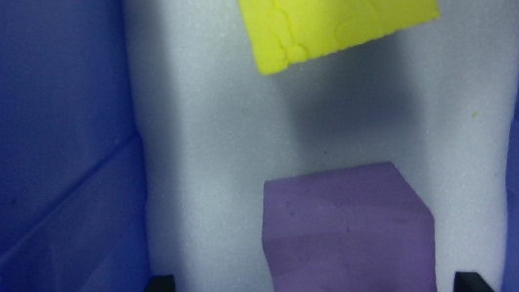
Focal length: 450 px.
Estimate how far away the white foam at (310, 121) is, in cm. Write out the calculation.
Real span ≈ 14.3 cm
Edge pixels: (138, 121), (509, 121)
Span in the image = 509 − 138 = 371 px
Distance = focal length × real span ÷ span in the image = 450 × 14.3 ÷ 371 = 17.3 cm
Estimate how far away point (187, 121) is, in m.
0.175
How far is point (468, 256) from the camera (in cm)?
18.6
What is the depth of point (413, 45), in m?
0.164
